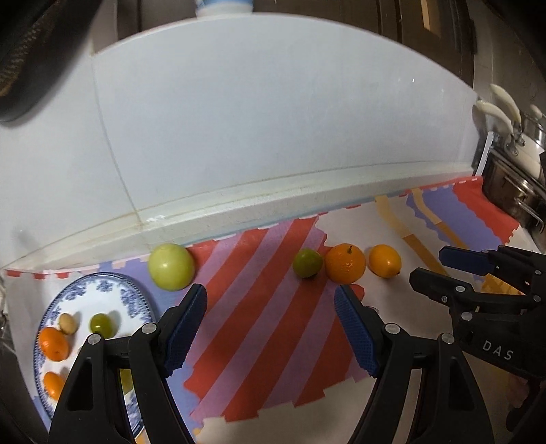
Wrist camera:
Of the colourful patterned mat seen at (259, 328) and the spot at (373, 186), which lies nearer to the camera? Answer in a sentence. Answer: In this photo, of the colourful patterned mat seen at (259, 328) and the spot at (373, 186), the one closer to the camera is the colourful patterned mat seen at (259, 328).
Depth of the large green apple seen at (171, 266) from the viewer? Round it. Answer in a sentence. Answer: Along the camera's viewing axis, the large green apple seen at (171, 266) is 18 cm out.
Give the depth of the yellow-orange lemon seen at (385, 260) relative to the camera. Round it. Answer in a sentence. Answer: The z-distance from the camera to the yellow-orange lemon seen at (385, 260) is 18 cm.
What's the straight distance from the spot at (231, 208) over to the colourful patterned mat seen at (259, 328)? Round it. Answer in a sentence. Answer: The Euclidean distance from the spot at (231, 208) to the colourful patterned mat seen at (259, 328) measures 13 cm.
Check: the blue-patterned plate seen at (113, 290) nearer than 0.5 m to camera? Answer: yep
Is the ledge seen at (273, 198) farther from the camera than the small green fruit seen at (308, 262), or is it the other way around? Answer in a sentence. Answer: Between the small green fruit seen at (308, 262) and the ledge seen at (273, 198), the one that lies farther from the camera is the ledge.
